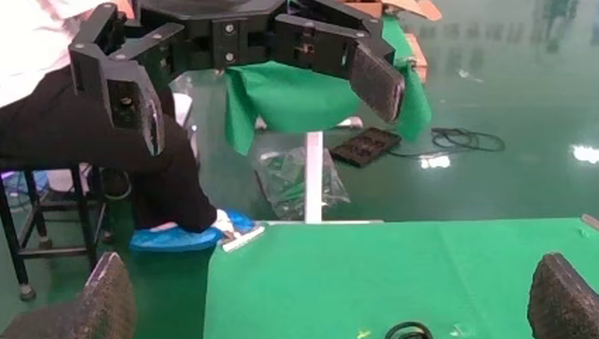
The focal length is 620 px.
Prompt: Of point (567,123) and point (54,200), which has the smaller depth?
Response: point (54,200)

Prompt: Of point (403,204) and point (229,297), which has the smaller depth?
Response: point (229,297)

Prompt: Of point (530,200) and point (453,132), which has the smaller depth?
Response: point (530,200)

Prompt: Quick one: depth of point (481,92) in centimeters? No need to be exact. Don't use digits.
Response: three hundred eight centimetres

